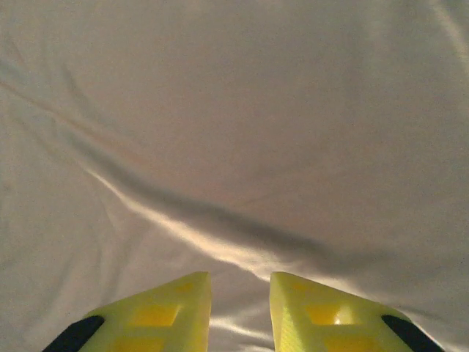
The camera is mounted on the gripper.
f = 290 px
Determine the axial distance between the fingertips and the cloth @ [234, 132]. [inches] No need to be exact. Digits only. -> 4
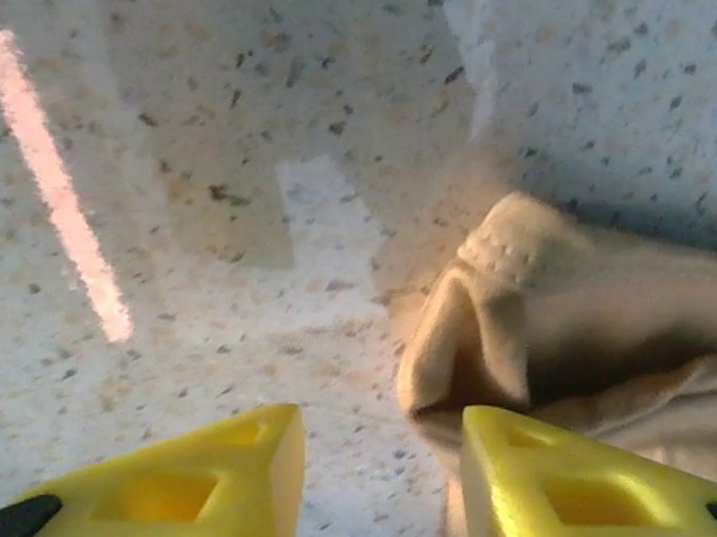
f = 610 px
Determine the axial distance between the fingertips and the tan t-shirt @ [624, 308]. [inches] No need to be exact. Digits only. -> 1
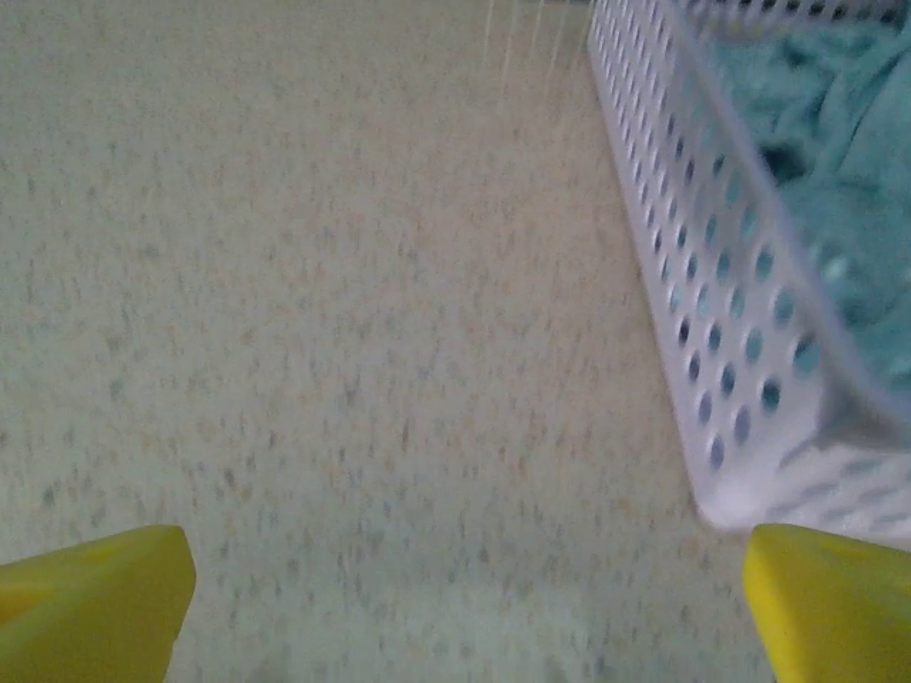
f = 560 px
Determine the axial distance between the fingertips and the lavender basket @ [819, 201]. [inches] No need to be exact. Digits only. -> 6
